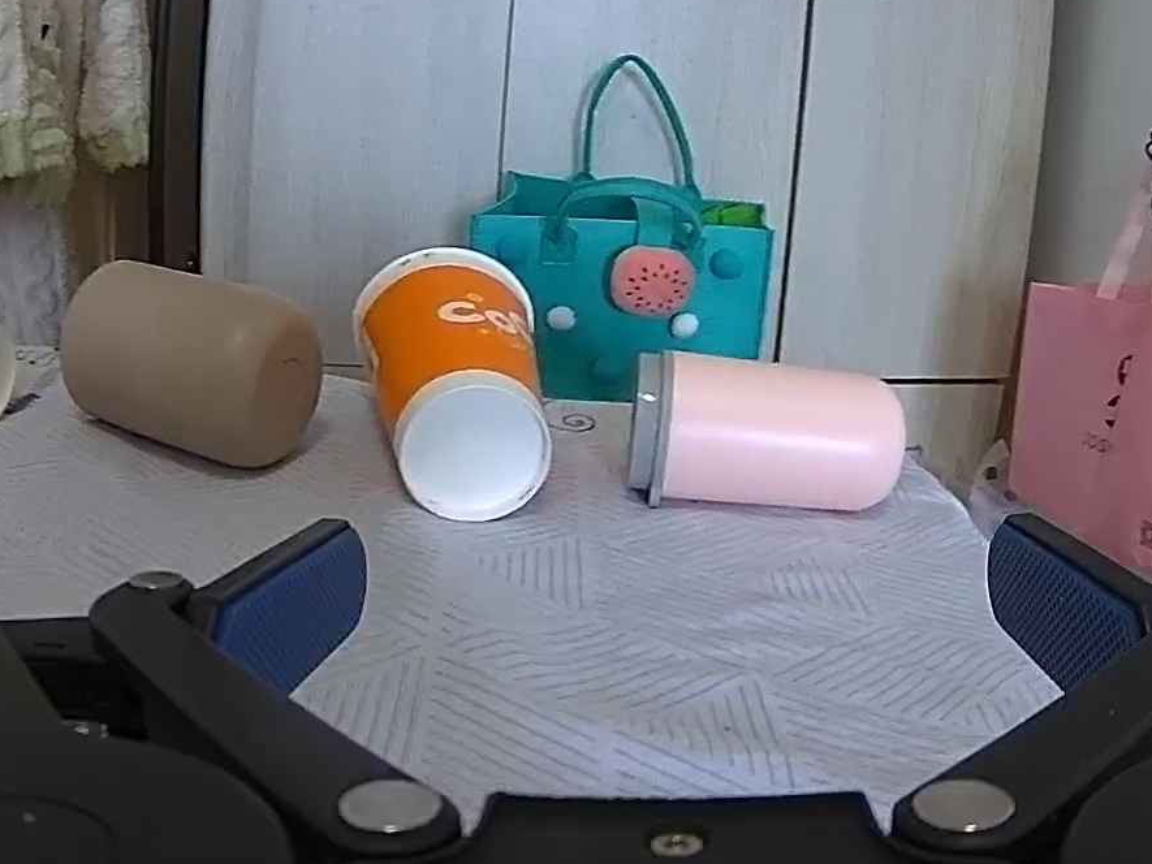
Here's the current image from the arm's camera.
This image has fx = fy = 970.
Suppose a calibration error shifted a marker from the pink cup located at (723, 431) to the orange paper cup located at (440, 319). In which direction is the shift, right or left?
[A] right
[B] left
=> B
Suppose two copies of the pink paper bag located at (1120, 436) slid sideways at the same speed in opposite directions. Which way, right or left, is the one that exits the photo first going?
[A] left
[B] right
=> B
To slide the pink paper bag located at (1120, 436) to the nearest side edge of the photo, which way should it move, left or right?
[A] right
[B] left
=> A
